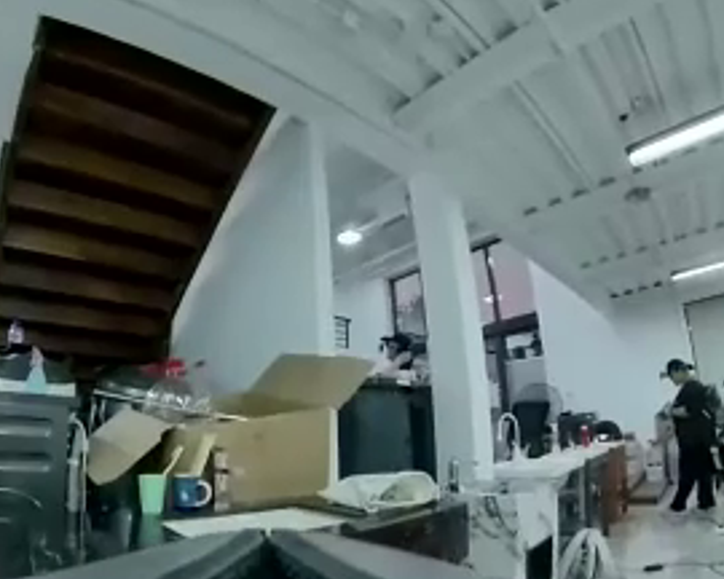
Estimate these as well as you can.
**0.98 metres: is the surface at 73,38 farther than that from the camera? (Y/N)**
Y

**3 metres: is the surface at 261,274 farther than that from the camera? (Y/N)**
N

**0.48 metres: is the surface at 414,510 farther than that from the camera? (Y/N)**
Y

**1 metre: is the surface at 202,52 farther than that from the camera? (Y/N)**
Y

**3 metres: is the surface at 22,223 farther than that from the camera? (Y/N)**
N

